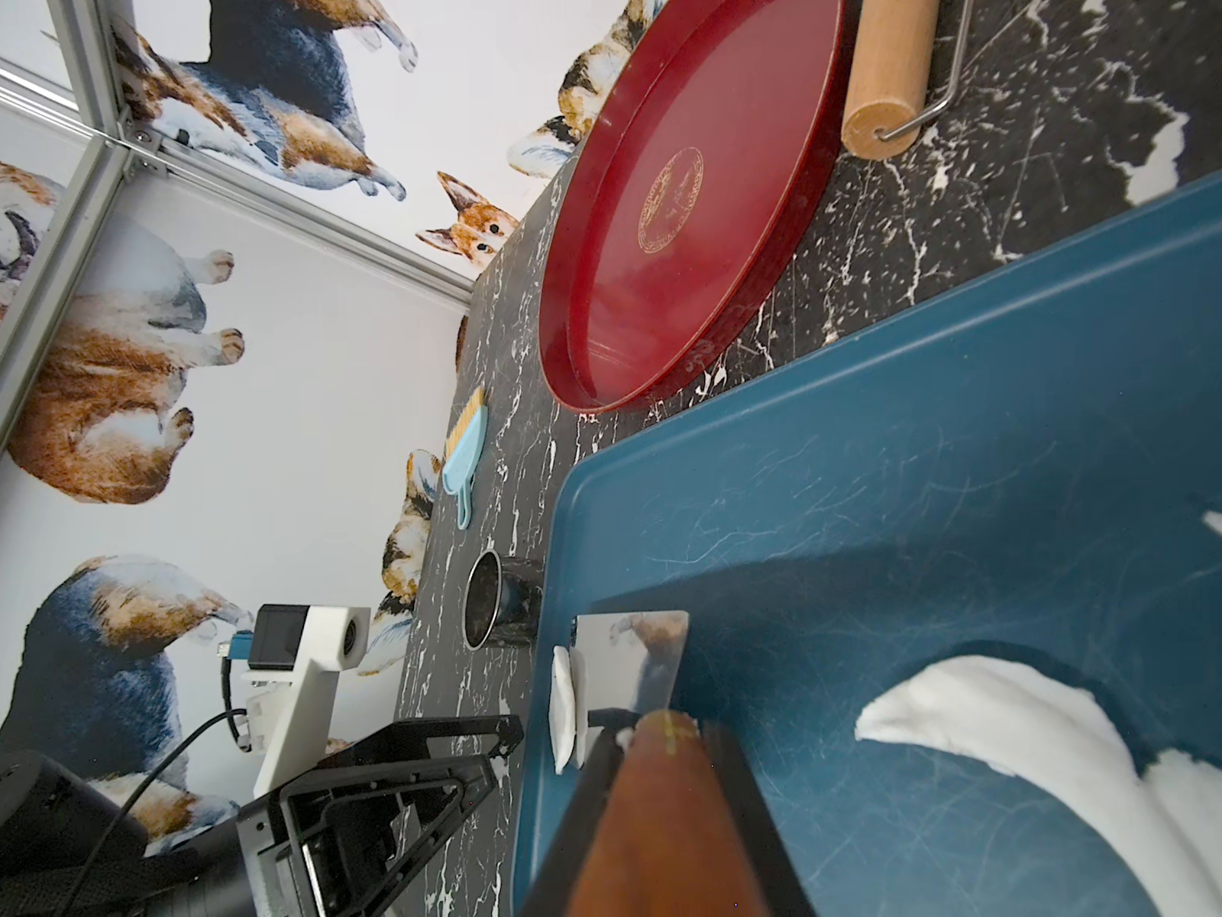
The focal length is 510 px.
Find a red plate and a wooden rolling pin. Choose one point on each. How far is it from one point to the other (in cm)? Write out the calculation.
Red plate: at (712, 147), depth ≈ 33.8 cm
Wooden rolling pin: at (895, 33), depth ≈ 20.0 cm
Offset across the image ≈ 7.0 cm
Depth offset = 33.8 - 20.0 = 13.8 cm
Distance = sqrt(offset across the image^2 + depth offset^2) = sqrt(7.0^2 + 13.8^2) = 15.5 cm
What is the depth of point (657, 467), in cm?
30.0
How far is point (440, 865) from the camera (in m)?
0.420
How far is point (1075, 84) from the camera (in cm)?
16.8
